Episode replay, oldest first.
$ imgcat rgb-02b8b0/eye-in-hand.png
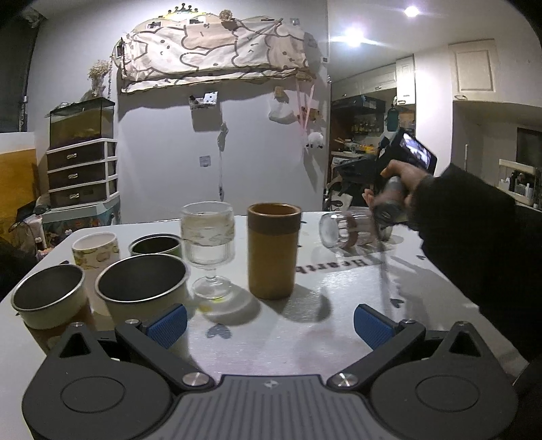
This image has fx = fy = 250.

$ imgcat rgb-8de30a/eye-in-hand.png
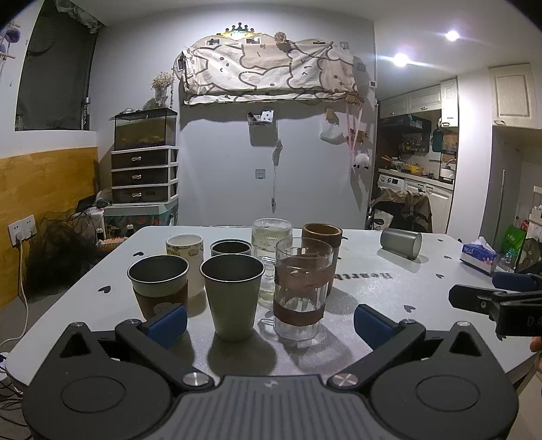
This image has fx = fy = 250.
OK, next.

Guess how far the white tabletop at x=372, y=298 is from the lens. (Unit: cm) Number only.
44.8

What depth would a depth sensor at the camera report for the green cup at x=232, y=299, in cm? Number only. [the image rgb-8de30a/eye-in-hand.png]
29.8

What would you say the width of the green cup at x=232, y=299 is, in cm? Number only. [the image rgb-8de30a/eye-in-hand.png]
6.6

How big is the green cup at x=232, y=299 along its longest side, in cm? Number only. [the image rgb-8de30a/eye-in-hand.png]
11.9

